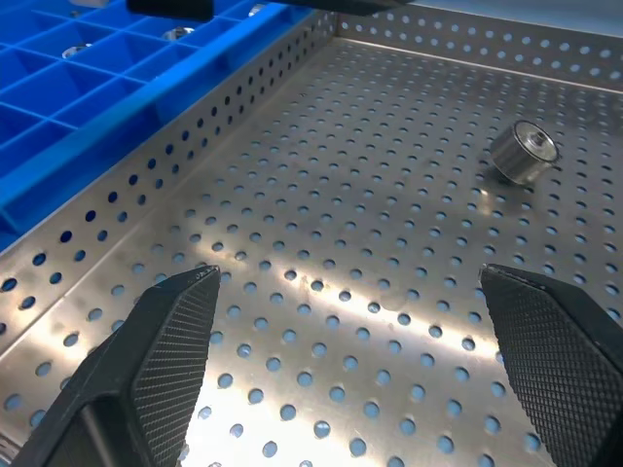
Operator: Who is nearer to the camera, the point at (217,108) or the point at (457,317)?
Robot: The point at (457,317).
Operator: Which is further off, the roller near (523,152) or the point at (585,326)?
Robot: The roller near (523,152).
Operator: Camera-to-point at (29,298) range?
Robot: Approximately 19.6cm.
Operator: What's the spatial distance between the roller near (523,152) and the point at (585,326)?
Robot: Approximately 22.6cm.
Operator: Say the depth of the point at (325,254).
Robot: Approximately 23.6cm.
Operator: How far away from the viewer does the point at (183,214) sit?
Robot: Approximately 25.7cm.
